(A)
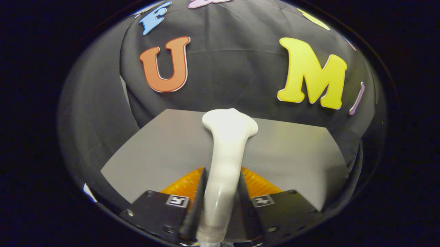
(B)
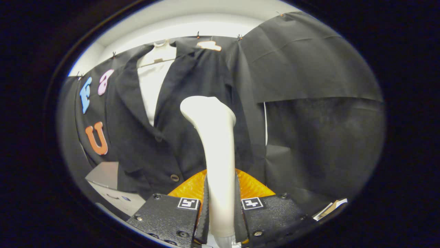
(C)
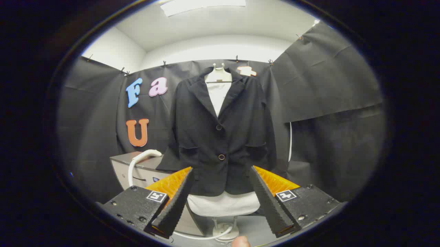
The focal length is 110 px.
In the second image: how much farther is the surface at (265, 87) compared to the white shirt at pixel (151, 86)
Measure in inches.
17.1
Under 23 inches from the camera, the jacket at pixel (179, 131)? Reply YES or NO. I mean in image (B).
YES.
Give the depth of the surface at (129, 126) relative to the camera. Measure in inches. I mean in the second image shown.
7.6
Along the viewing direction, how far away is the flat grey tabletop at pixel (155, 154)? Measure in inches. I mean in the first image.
5.9
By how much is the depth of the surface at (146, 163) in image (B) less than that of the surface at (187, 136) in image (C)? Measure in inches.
7.5
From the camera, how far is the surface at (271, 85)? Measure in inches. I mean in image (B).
23.7
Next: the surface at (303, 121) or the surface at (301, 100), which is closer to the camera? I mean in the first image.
surface at (301, 100)
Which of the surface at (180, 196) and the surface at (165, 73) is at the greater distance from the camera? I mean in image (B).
surface at (165, 73)
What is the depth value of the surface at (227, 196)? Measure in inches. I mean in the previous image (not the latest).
3.5
